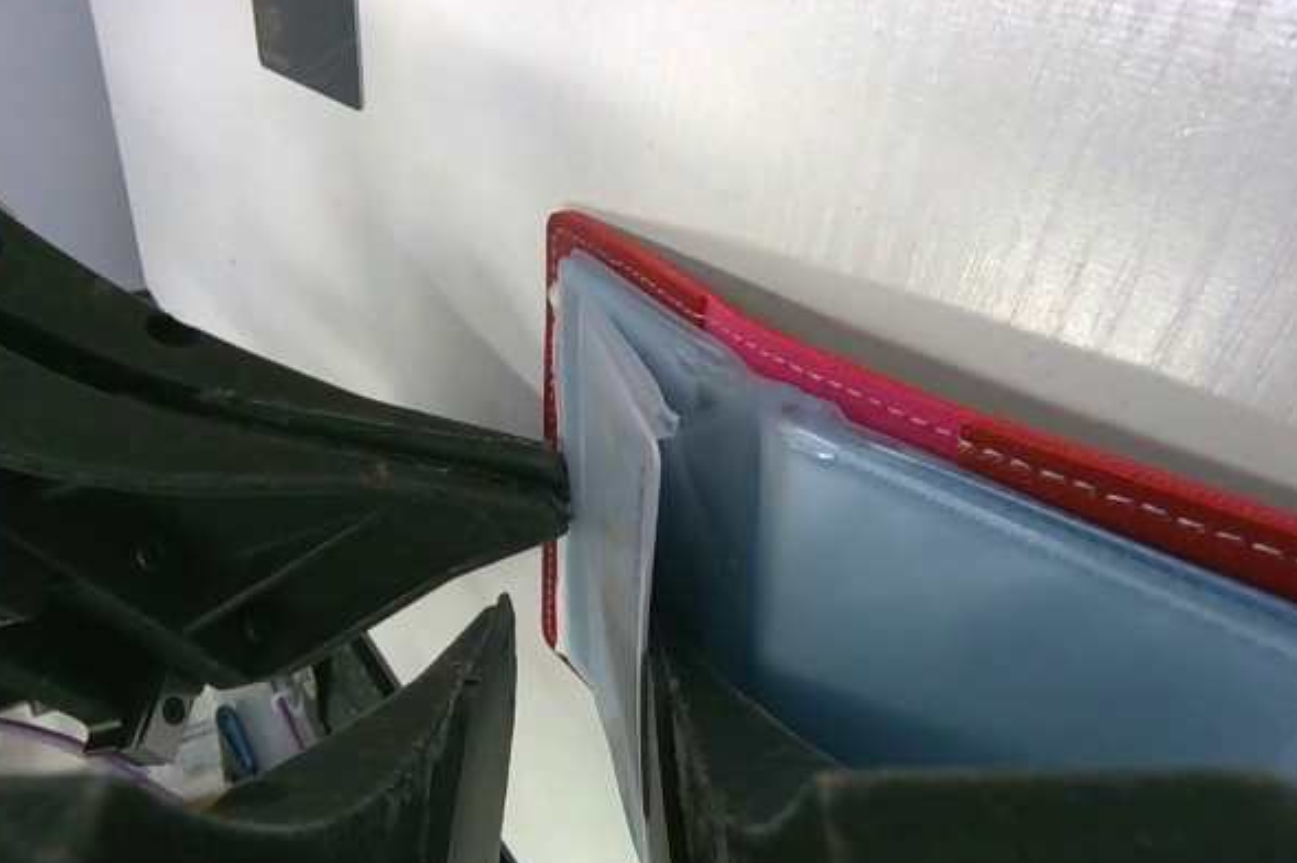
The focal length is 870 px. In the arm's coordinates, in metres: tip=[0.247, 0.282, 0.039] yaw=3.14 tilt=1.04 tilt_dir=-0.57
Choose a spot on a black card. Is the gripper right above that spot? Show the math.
Black card: pixel (304, 16)
Spot straight below the gripper: (611, 612)
Gap right in the image: about -0.162 m
Gap up in the image: about 0.113 m
Image right, in the arm's axes = (cos(yaw), sin(yaw)) = (cos(3.14), sin(3.14)) = (-1.000, 0.002)
Image up, in the arm's axes = (-sin(yaw), cos(yaw)) = (-0.002, -1.000)
Move = gap right * image right + gap up * image up = -0.162 * (-1.000, 0.002) + 0.113 * (-0.002, -1.000) = (0.162, -0.113) m
Target = tip + move = (0.247, 0.282) + (0.162, -0.113) = (0.409, 0.169) m
Distance to move = sqrt(0.162^2 + (-0.113)^2) = 0.198 m
Lined up (within 0.02 m)? 0.198 >= 0.02, so no
